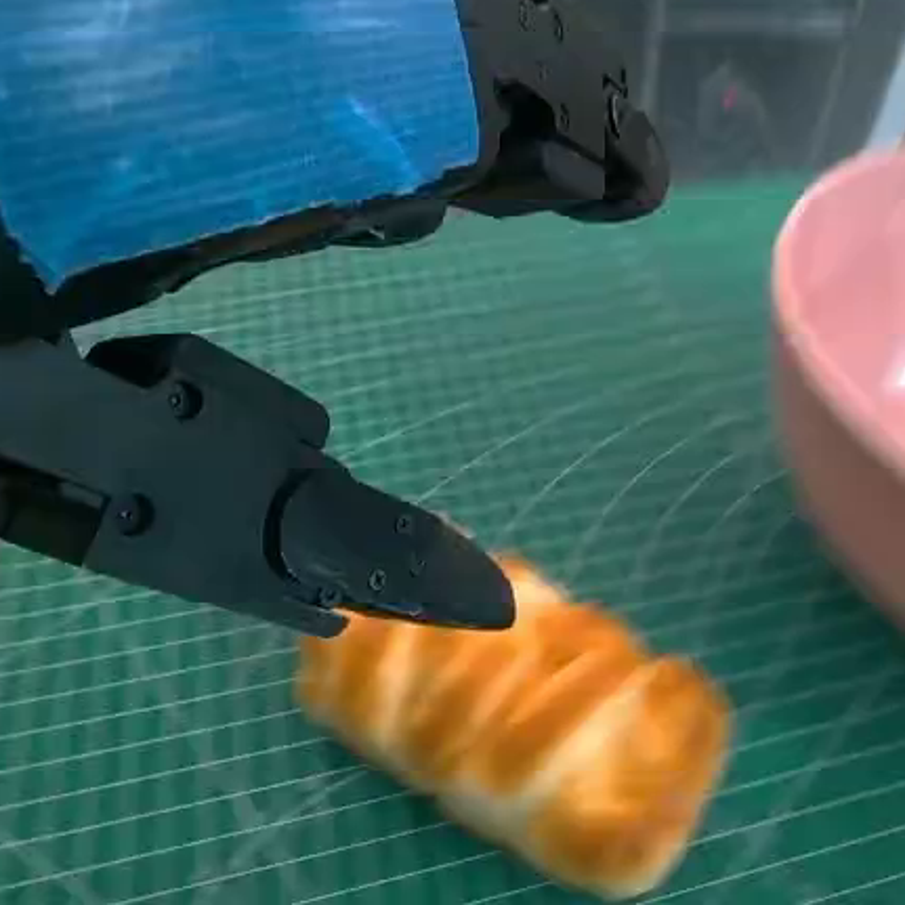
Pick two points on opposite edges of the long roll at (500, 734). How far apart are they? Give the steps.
Actual span ≈ 6.0 cm
Endpoints: (449, 818), (581, 603)
Span in the image = √((581 − 449)² + (818 − 603)²) = 252 px
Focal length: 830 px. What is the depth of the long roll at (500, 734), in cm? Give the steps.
Distance from the camera = focal length × actual span ÷ span in the image = 830 × 6.0 ÷ 252 = 19.8 cm
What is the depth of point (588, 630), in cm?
19.9
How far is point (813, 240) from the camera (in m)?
0.234
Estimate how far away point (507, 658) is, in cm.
19.2
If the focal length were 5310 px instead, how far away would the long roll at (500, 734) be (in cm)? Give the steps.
Distance from the camera = focal length × actual span ÷ span in the image = 5310 × 6.0 ÷ 252 = 126.4 cm
